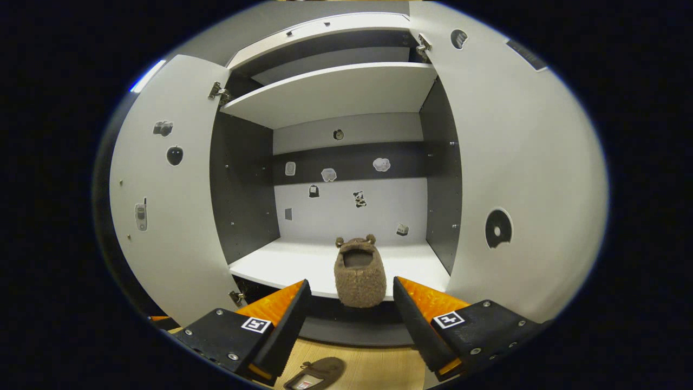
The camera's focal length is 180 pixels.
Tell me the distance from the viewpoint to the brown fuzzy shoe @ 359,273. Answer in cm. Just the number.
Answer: 19.8
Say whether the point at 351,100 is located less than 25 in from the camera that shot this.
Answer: Yes
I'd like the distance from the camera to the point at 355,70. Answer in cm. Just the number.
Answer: 22.7
